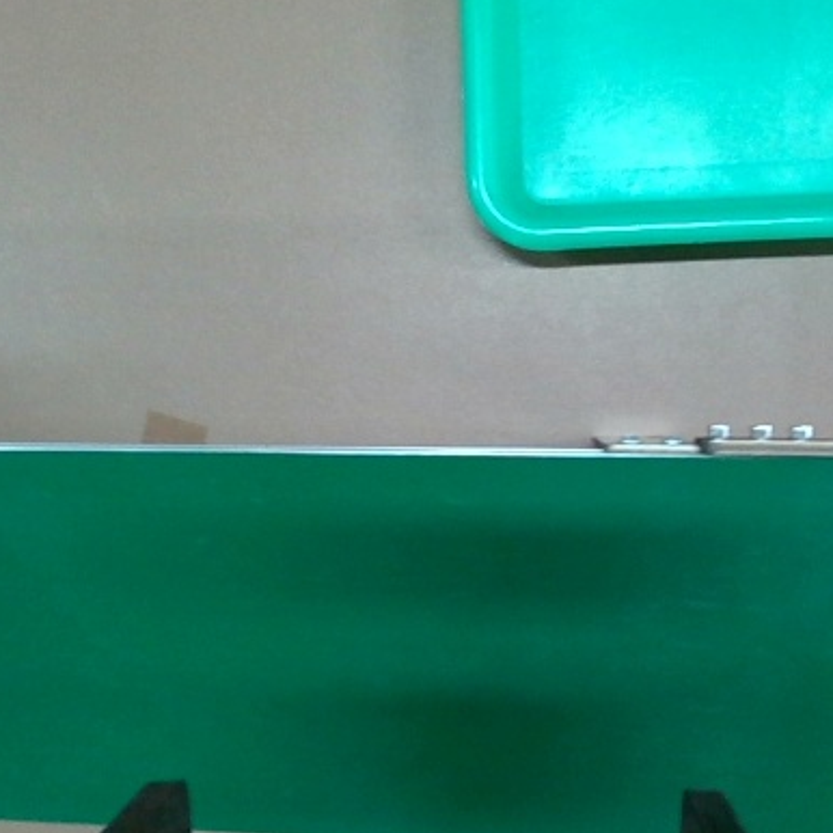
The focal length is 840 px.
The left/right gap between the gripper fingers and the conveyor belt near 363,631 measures 37 mm left.
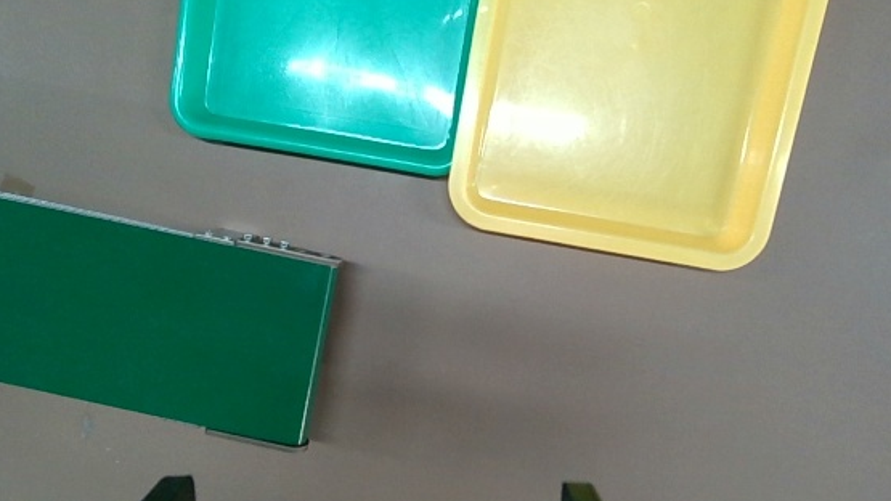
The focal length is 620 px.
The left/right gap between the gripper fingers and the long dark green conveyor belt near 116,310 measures 230 mm left.
